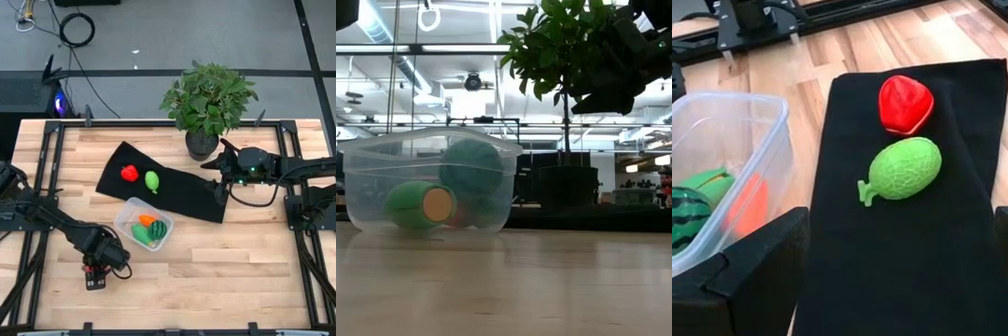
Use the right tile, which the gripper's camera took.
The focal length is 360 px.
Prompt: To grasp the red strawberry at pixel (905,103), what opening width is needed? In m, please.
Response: 0.058

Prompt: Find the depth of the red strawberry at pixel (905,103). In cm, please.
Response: 36.5

